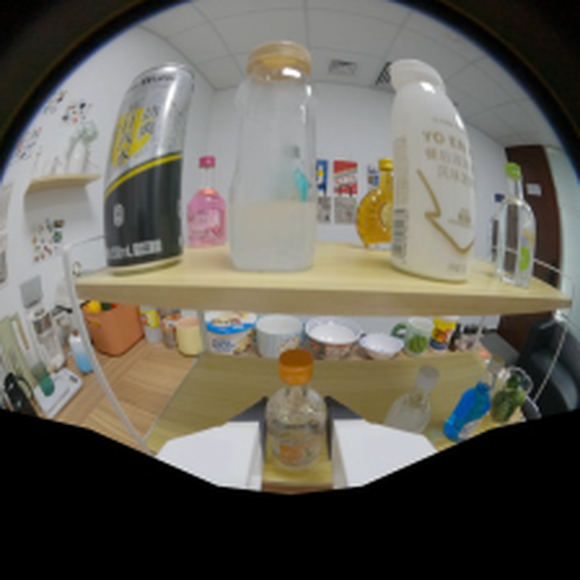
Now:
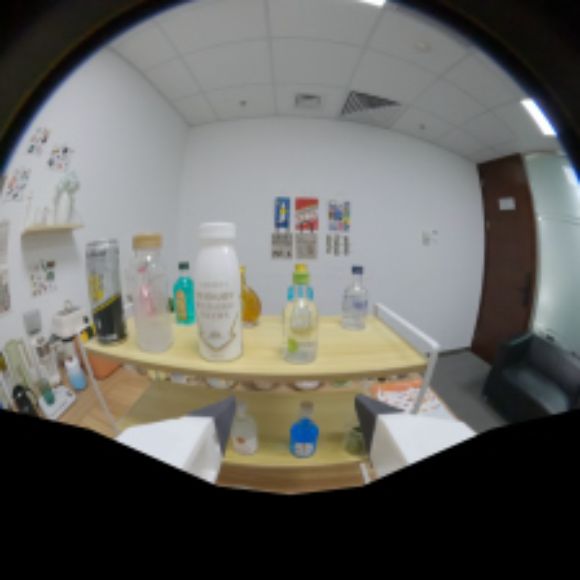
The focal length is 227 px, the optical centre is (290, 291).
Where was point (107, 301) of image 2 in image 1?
[152, 160]
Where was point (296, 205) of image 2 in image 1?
[334, 168]
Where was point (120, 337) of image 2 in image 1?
[166, 254]
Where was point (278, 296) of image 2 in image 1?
hidden
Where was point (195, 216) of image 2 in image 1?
[224, 177]
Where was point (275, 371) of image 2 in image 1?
[526, 294]
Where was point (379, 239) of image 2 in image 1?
hidden
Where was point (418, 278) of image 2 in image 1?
hidden
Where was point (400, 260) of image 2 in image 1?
hidden
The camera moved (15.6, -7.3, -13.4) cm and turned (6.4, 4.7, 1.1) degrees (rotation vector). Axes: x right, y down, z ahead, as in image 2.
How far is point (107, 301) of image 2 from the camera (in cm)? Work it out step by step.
Same point in image 1: (152, 160)
Lens distortion: too large to triangulate
Depth ~ 22.4 cm
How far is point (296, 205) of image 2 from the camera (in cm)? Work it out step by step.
Same point in image 1: (334, 168)
Lens distortion: too large to triangulate
Depth ~ 193.9 cm
